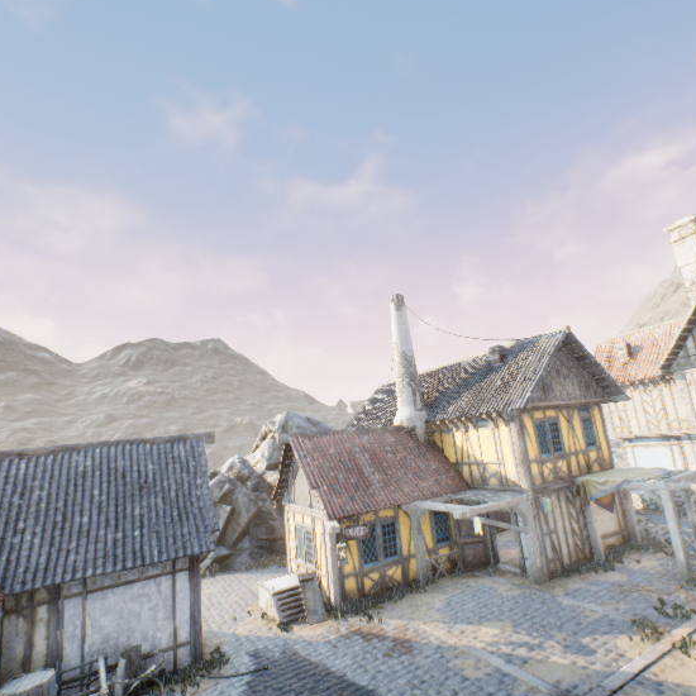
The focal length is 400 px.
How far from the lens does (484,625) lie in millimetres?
10950

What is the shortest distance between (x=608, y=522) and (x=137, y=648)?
16.7m

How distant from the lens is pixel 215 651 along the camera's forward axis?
11110 mm

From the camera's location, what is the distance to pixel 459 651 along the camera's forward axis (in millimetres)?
9831

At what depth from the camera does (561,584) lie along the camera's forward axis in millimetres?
13131

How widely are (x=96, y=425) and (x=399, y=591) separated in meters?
72.2

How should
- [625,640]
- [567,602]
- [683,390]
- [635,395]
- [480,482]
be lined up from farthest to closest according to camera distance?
[635,395]
[683,390]
[480,482]
[567,602]
[625,640]

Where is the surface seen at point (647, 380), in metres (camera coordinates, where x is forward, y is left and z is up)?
(20.97, -15.86, -1.78)

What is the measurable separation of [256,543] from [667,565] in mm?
17163

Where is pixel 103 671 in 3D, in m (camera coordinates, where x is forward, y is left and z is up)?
(8.70, 5.25, -6.99)

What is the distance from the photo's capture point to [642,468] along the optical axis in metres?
15.4

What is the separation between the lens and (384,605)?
13035 mm

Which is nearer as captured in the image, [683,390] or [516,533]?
[516,533]

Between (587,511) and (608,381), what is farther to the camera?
(608,381)

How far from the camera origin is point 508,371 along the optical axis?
53.9ft

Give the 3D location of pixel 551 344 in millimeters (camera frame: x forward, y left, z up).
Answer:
(15857, -8083, 68)

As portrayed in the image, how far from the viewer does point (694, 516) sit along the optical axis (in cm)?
1213

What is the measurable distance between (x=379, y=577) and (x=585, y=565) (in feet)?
24.1

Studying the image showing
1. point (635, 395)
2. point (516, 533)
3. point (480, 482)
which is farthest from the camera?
point (635, 395)

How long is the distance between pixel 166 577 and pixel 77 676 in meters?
2.50

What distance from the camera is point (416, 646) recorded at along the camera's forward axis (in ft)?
33.8

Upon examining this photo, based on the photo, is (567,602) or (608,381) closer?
(567,602)

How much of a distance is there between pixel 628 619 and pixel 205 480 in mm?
12241
